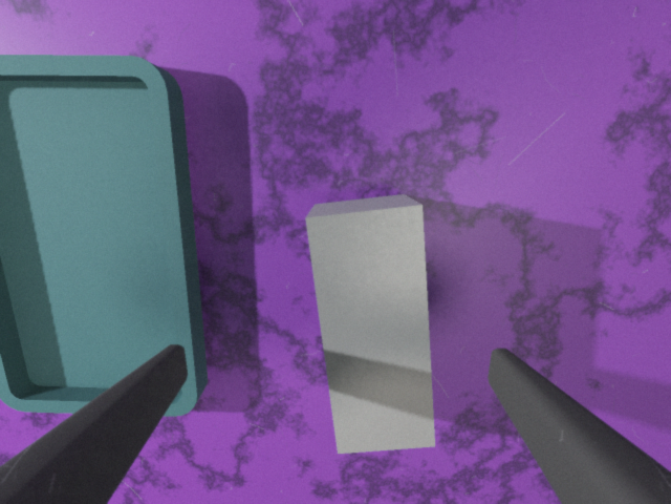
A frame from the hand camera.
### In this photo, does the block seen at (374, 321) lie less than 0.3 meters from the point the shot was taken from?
yes

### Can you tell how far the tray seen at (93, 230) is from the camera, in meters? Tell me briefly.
Looks like 0.164 meters.

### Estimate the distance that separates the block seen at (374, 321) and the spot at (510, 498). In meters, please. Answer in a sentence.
It comes to 0.157 meters.

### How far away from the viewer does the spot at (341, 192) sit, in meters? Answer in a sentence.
I'd estimate 0.159 meters.

